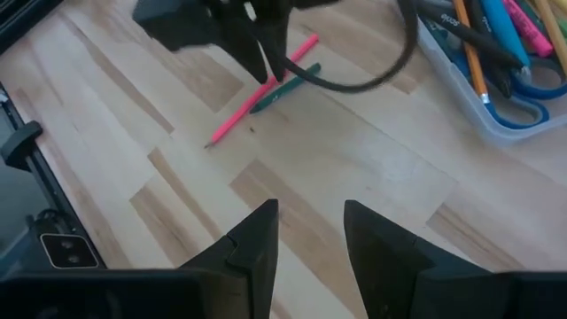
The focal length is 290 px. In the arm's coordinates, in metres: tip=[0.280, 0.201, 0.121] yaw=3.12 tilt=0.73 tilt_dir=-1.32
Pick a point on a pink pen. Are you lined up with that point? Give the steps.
Pink pen: at (528, 30)
Going straight down, the gripper lands at: (337, 238)
Gap right in the picture ≈ 0.165 m
Gap up in the picture ≈ 0.161 m
Picture right, in the arm's axes = (cos(yaw), sin(yaw)) = (cos(3.12), sin(3.12)) = (-1.000, 0.022)
Picture up, in the arm's axes = (-sin(yaw), cos(yaw)) = (-0.022, -1.000)
Move = gap right × picture right + gap up × picture up = 0.165 × (-1.000, 0.022) + 0.161 × (-0.022, -1.000) = (-0.169, -0.157) m
Target = tip + move = (0.280, 0.201) + (-0.169, -0.157) = (0.111, 0.044) m
Length of the move = √((-0.169)² + (-0.157)²) = 0.231 m
Lined up (within 0.02 m)? 0.231 ≥ 0.02, so no
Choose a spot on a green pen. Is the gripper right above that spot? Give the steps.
Green pen: at (314, 69)
Going straight down, the gripper lands at: (337, 238)
Gap right in the picture ≈ -0.016 m
Gap up in the picture ≈ 0.172 m
Picture right, in the arm's axes = (cos(yaw), sin(yaw)) = (cos(3.12), sin(3.12)) = (-1.000, 0.022)
Picture up, in the arm's axes = (-sin(yaw), cos(yaw)) = (-0.022, -1.000)
Move = gap right × picture right + gap up × picture up = -0.016 × (-1.000, 0.022) + 0.172 × (-0.022, -1.000) = (0.012, -0.172) m
Target = tip + move = (0.280, 0.201) + (0.012, -0.172) = (0.292, 0.029) m
Length of the move = √(0.012² + (-0.172)²) = 0.172 m
Lined up (within 0.02 m)? 0.172 ≥ 0.02, so no
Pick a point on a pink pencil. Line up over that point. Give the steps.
Pink pencil: at (310, 42)
Going straight down, the gripper lands at: (337, 238)
Gap right in the picture ≈ -0.019 m
Gap up in the picture ≈ 0.209 m
Picture right, in the arm's axes = (cos(yaw), sin(yaw)) = (cos(3.12), sin(3.12)) = (-1.000, 0.022)
Picture up, in the arm's axes = (-sin(yaw), cos(yaw)) = (-0.022, -1.000)
Move = gap right × picture right + gap up × picture up = -0.019 × (-1.000, 0.022) + 0.209 × (-0.022, -1.000) = (0.014, -0.209) m
Target = tip + move = (0.280, 0.201) + (0.014, -0.209) = (0.294, -0.008) m
Length of the move = √(0.014² + (-0.209)²) = 0.209 m
Lined up before the move (within 0.02 m)? 0.209 ≥ 0.02, so no
